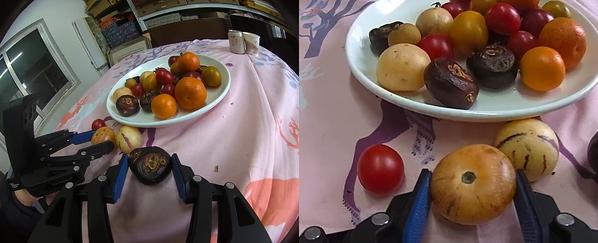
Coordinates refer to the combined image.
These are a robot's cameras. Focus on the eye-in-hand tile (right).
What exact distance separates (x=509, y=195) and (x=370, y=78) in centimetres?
13.5

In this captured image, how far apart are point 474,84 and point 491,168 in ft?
0.227

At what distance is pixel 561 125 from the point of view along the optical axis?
16.5 cm

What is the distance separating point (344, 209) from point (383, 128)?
0.067 m

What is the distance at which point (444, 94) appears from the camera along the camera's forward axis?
0.484ft

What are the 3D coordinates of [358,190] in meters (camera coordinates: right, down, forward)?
(-0.060, 0.045, 0.141)

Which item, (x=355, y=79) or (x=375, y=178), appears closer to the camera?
(x=375, y=178)

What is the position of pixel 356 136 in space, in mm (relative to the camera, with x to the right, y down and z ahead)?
(-71, 11, 168)

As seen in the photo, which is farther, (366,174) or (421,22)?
(421,22)

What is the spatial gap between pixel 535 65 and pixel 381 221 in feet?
0.470

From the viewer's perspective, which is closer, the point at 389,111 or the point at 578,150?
the point at 578,150

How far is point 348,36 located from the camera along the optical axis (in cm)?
19.2

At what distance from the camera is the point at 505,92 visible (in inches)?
7.09

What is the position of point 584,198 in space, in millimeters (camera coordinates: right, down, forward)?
(86, 51, 126)

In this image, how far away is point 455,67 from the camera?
15.8 centimetres

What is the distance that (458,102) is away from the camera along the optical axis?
0.491ft

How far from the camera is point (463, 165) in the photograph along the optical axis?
112mm

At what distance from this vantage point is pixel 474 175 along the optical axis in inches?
4.25

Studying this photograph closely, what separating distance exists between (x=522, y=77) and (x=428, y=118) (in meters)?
0.078

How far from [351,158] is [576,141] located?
6.55 inches

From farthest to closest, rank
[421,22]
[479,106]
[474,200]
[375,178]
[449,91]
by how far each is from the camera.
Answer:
1. [421,22]
2. [479,106]
3. [449,91]
4. [375,178]
5. [474,200]

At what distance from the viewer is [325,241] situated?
6.8 cm

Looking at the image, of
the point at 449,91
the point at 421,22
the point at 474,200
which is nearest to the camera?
the point at 474,200
